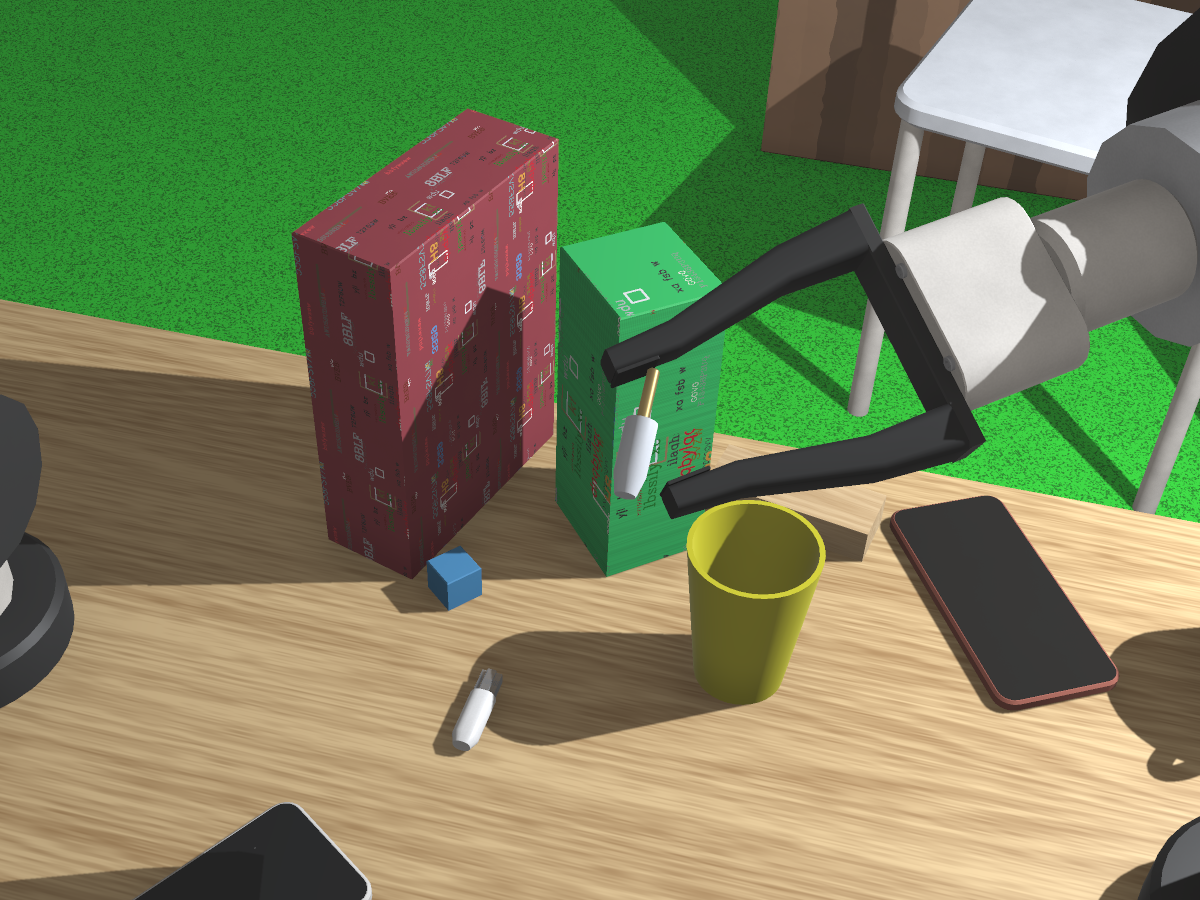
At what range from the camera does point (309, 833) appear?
74.2 centimetres

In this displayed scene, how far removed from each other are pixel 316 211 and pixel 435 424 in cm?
154.6

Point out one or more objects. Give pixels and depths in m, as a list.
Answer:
- plug (636, 443): 0.454 m

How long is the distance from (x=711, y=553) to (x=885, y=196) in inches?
66.69

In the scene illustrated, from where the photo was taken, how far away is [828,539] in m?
0.91

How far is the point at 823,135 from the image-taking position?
243.5 cm

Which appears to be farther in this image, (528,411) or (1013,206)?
(528,411)

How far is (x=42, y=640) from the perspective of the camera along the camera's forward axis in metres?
0.80

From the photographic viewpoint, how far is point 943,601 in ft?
2.87

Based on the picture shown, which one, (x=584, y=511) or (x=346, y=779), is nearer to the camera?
(x=346, y=779)

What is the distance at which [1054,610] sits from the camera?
87.3cm

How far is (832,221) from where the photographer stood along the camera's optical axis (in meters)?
0.48

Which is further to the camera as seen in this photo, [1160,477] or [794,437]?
[794,437]

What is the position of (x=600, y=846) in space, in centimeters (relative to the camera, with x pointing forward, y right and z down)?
(75.2, 0.0, 20.0)

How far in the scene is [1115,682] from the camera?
83.6 cm

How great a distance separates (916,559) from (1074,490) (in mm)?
1060

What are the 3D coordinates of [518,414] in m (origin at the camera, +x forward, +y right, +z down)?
(0.929, -0.051, -0.022)

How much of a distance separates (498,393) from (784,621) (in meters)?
0.23
